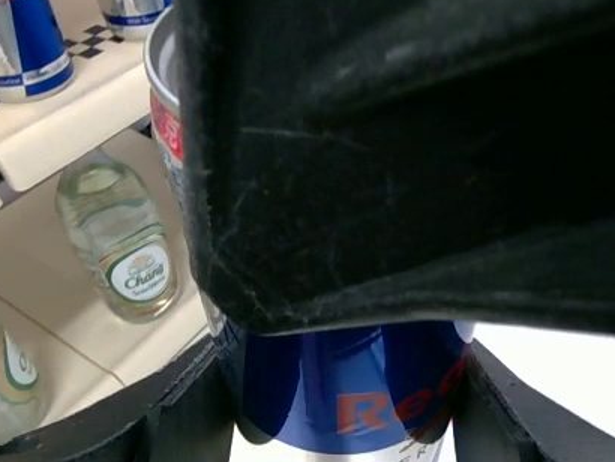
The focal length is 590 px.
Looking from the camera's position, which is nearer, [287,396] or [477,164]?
[477,164]

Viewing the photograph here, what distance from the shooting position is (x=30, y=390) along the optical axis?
1.361 ft

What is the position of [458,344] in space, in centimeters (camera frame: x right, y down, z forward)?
(2.6, 2.0, 10.0)

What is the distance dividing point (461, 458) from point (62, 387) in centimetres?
40.5

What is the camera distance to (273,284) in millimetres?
64

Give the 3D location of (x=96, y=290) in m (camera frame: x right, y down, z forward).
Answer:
(-0.163, 0.047, 0.475)

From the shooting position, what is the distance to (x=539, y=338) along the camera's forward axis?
477mm

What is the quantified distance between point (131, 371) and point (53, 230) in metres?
0.191

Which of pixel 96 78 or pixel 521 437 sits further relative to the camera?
pixel 96 78

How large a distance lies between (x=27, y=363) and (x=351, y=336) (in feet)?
1.286

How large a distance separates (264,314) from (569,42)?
0.143 feet

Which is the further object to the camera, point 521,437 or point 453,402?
point 453,402

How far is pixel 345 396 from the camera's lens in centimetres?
9.7

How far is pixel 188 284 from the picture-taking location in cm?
51.0

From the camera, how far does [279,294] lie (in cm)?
6.4

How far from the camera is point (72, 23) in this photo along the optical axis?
0.433 meters

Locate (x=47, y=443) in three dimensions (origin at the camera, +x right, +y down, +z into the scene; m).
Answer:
(-0.034, 0.028, 0.078)

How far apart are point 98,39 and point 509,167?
1.363ft

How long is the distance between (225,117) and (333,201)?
1.2 centimetres

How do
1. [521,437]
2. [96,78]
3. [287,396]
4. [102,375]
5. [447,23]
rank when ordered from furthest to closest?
[102,375] > [96,78] > [287,396] > [521,437] > [447,23]

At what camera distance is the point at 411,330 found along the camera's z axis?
0.088 m

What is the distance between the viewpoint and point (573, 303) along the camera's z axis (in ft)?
0.141

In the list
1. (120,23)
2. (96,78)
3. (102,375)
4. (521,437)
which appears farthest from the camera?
(102,375)
